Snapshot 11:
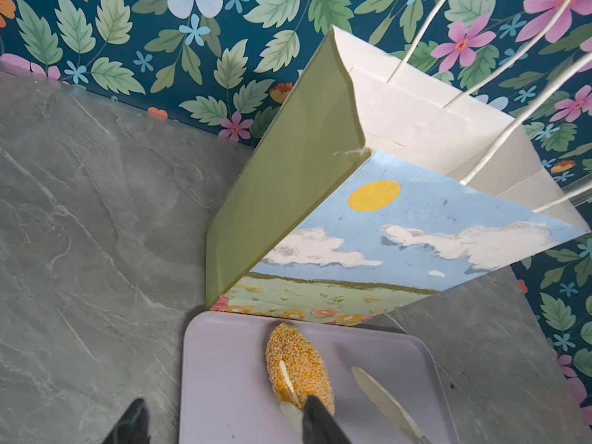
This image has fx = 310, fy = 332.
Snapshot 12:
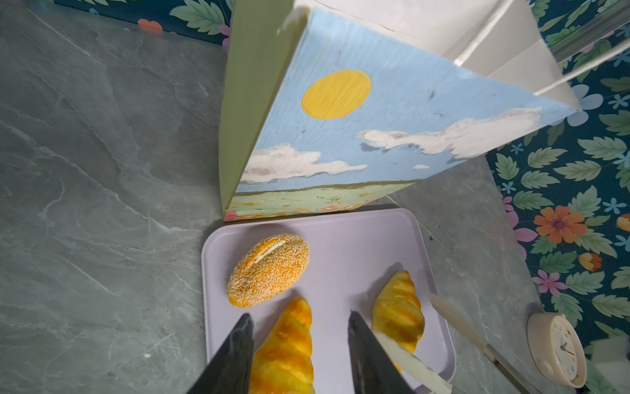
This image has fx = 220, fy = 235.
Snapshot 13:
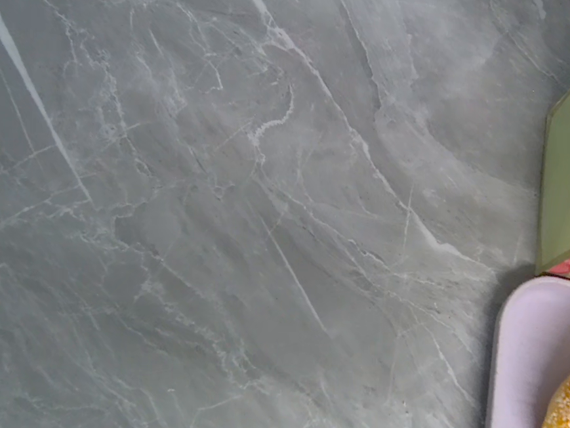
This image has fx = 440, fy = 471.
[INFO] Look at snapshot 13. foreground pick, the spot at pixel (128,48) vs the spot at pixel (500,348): The spot at pixel (500,348)
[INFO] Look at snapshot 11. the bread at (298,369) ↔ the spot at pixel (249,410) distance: 2.7 inches
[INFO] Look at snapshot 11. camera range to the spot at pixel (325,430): 3.1 inches
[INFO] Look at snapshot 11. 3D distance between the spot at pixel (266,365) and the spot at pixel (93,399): 7.3 inches
